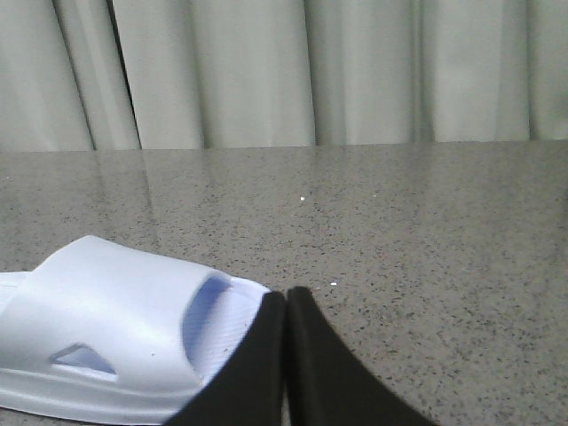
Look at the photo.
For the spot at (x=515, y=84) versus the spot at (x=413, y=201), closer to the camera is the spot at (x=413, y=201).
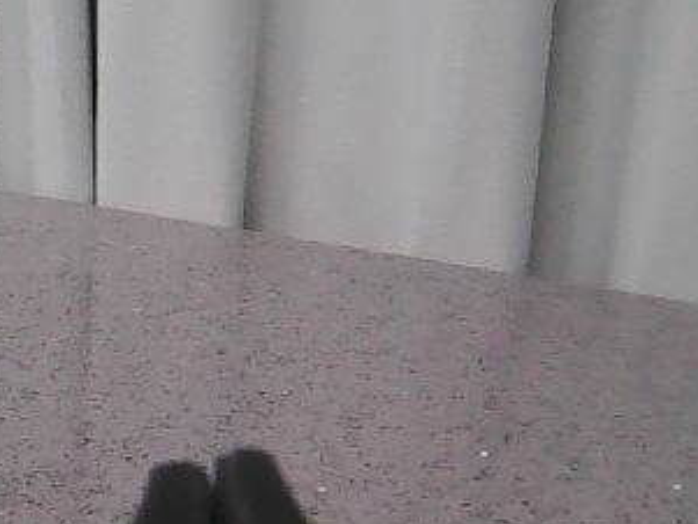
For the spot at (x=629, y=441) versus the spot at (x=578, y=133), closer to the camera is the spot at (x=629, y=441).
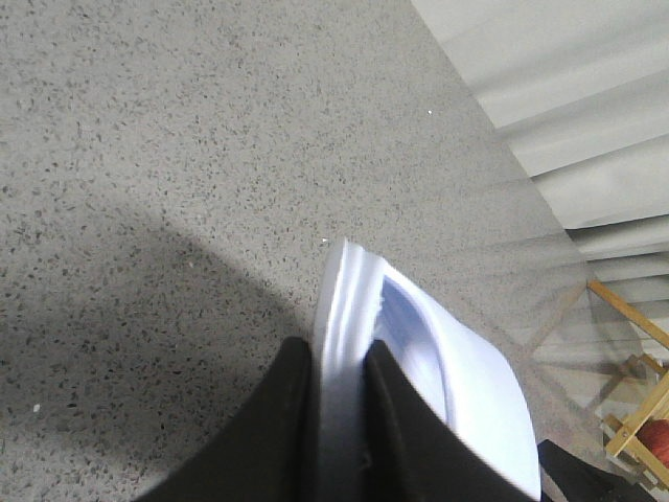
For the spot at (x=271, y=92) versus the spot at (x=95, y=304), closer to the camera is the spot at (x=95, y=304).
